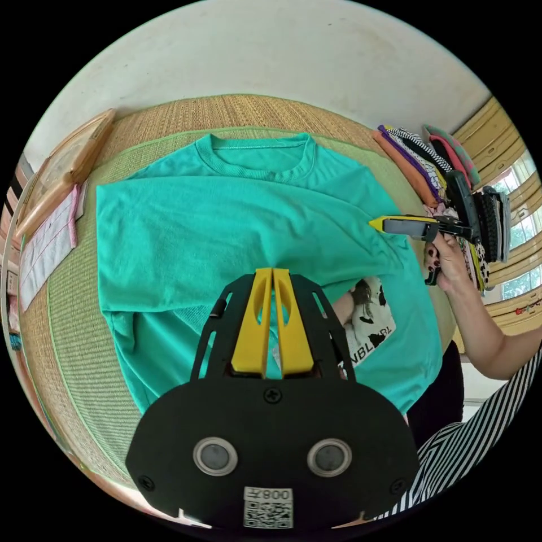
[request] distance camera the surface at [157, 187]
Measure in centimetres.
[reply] 24.0
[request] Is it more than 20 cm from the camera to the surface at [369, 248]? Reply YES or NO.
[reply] YES
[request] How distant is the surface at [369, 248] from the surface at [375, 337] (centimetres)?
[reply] 20.6
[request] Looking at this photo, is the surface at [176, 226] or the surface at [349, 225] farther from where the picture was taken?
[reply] surface at [349, 225]
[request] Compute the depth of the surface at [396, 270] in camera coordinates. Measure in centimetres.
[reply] 36.5
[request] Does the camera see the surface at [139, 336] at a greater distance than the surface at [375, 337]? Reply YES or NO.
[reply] NO
